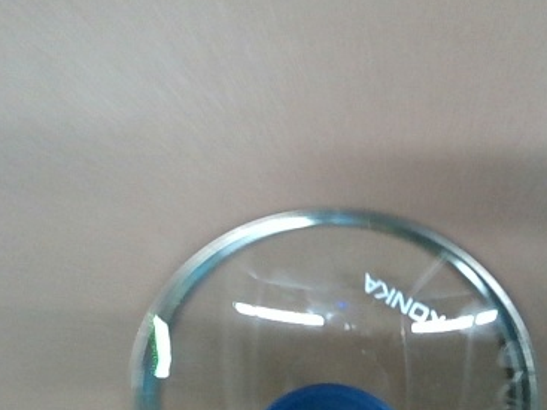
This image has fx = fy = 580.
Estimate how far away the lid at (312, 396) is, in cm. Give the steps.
Real size ≈ 17.3 cm
Edge pixels: (137, 396), (535, 396)
Size in pixels = 535 - 137 = 398 px
Distance = focal length · real size / size in pixels = 580 · 17.3 / 398 = 25.2 cm
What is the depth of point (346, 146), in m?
0.233
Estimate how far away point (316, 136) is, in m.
0.232
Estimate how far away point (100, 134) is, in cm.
23.3
